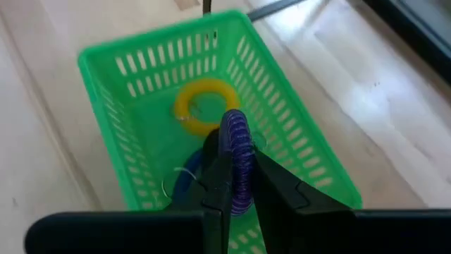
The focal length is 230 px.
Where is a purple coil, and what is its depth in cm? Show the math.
Location: (235, 138)
Endpoints: (229, 111), (248, 209)
Apparent span = sqrt((248 - 229)**2 + (209 - 111)**2) = 100 px
Physical span ~ 4.7 cm
Depth = focal length * physical span / apparent span = 230 * 4.7 / 100 = 10.8 cm
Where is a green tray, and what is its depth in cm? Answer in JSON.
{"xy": [137, 68], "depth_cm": 16.0}
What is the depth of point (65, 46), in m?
0.198
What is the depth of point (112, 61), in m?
0.146
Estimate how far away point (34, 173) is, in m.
0.159
